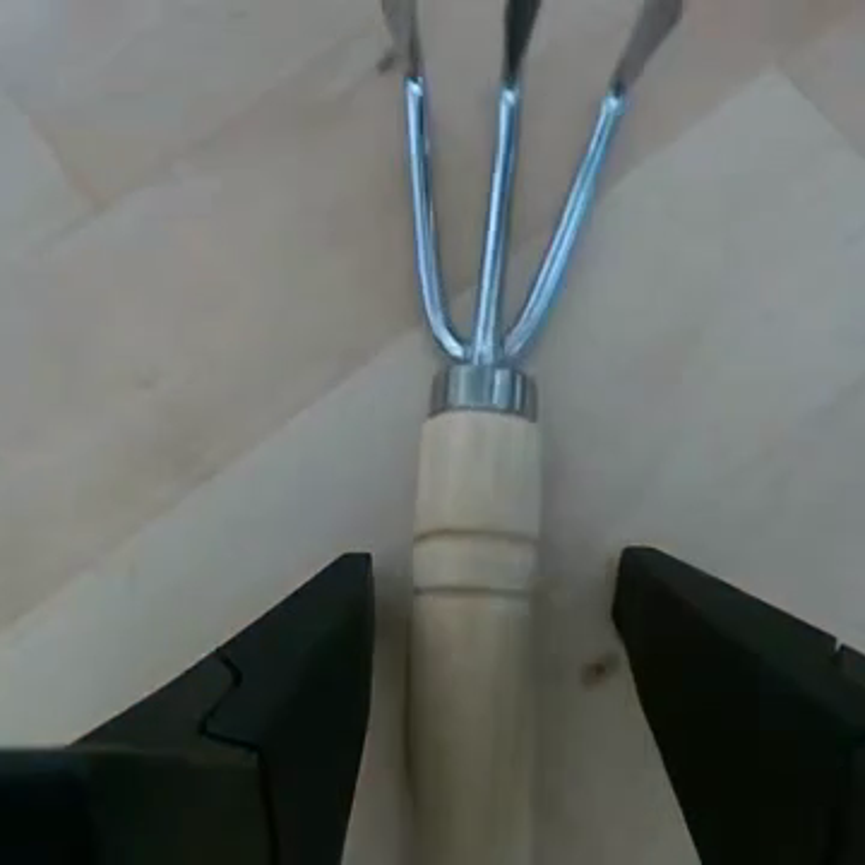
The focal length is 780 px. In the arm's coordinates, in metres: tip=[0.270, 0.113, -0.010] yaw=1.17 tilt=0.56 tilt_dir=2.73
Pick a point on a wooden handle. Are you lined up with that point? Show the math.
Wooden handle: pixel (476, 553)
Spot straight below the gripper: (491, 575)
Error right in the picture ≈ -0.003 m
Error up in the picture ≈ 0.002 m
Picture right, in the arm's axes = (cos(yaw), sin(yaw)) = (cos(1.17), sin(1.17)) = (0.390, 0.921)
Picture up, in the arm's axes = (-sin(yaw), cos(yaw)) = (-0.921, 0.390)
Move = error right * picture right + error up * picture up = -0.003 * (0.390, 0.921) + 0.002 * (-0.921, 0.390) = (-0.003, -0.002) m
Target = tip + move = (0.270, 0.113) + (-0.003, -0.002) = (0.267, 0.111) m
Length of the move = sqrt((-0.003)^2 + (-0.002)^2) = 0.004 m
Lined up (within 0.02 m)? 0.004 < 0.02, so yes
